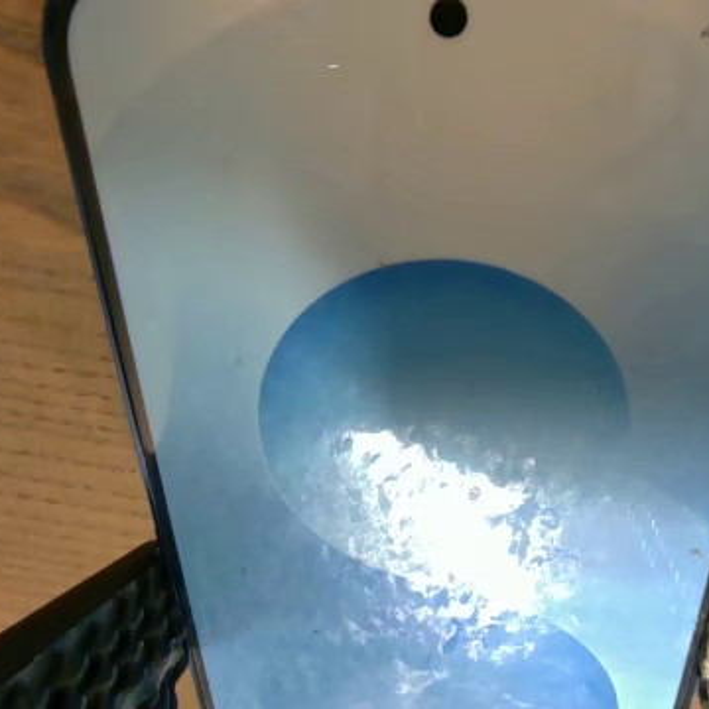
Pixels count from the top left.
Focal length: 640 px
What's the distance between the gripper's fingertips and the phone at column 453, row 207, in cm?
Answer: 5.6
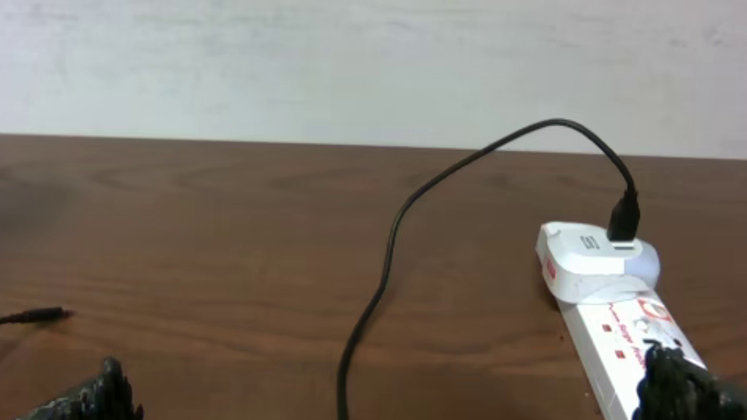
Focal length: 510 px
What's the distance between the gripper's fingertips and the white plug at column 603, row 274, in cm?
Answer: 27.3
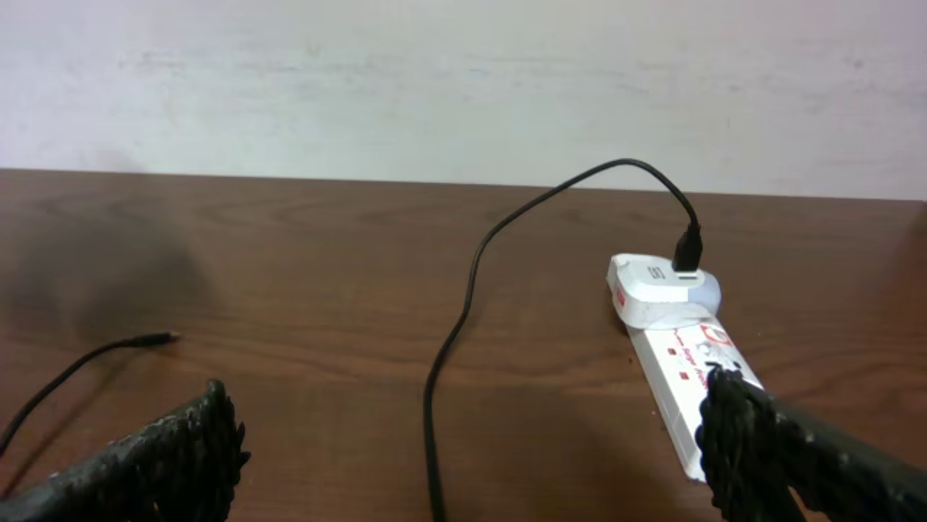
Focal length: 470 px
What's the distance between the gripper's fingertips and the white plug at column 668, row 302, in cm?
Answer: 27.3
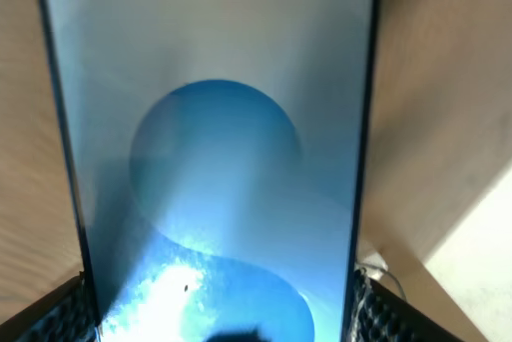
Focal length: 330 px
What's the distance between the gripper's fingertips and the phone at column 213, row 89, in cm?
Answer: 5.9
